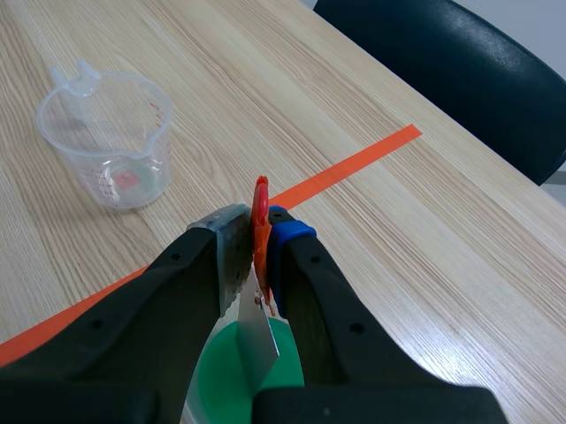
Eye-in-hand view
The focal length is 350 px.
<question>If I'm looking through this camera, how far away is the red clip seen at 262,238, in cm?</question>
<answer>11.0</answer>
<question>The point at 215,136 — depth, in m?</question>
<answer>0.375</answer>
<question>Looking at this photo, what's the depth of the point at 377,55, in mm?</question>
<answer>531</answer>
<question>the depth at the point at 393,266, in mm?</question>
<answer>319</answer>
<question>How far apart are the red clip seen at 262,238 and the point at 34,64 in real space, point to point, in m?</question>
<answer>0.441</answer>
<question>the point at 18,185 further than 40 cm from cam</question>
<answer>no</answer>
